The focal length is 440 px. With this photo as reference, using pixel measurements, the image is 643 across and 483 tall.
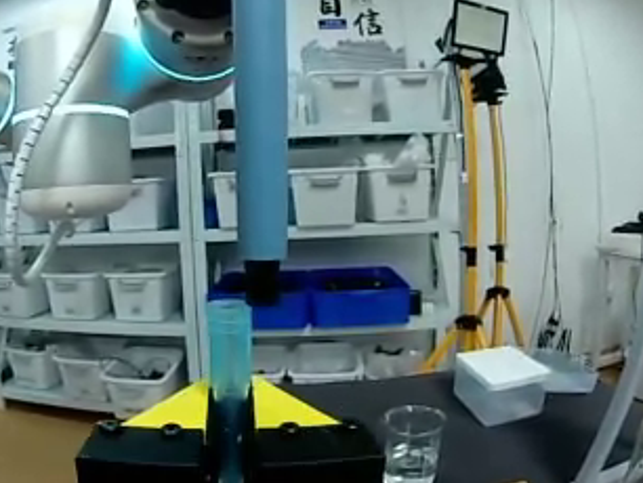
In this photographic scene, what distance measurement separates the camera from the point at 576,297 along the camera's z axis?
251.2cm

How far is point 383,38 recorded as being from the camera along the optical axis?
2.32 meters

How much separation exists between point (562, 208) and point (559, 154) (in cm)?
33.0

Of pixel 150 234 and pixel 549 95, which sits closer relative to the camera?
pixel 150 234

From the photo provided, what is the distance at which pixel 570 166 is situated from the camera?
245.7 centimetres

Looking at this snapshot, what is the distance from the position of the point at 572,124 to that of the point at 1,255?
3.65m

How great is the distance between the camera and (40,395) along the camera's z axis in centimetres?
183.8

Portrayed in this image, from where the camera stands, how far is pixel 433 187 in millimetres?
2255

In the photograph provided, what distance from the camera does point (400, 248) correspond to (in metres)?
2.40

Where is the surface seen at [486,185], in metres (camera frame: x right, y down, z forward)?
(0.948, -0.301, 2.391)

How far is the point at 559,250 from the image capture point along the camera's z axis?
247.9 cm

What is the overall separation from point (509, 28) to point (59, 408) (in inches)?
134.92

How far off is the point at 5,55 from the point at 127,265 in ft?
5.52

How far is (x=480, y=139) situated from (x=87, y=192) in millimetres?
2415

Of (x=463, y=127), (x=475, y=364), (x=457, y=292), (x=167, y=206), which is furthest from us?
(x=457, y=292)

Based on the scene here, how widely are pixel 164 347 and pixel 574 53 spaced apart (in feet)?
10.08

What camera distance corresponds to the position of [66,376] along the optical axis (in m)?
1.83

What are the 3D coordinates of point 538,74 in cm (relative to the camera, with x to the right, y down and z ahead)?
(140.5, -99.5, 239.7)

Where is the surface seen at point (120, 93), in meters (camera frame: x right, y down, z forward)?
(-0.151, -0.115, 0.302)

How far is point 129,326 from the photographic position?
182.3 cm

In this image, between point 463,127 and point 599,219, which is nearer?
point 463,127

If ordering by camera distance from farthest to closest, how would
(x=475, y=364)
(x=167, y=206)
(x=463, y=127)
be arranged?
(x=167, y=206), (x=463, y=127), (x=475, y=364)

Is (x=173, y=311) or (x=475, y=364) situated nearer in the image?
(x=475, y=364)
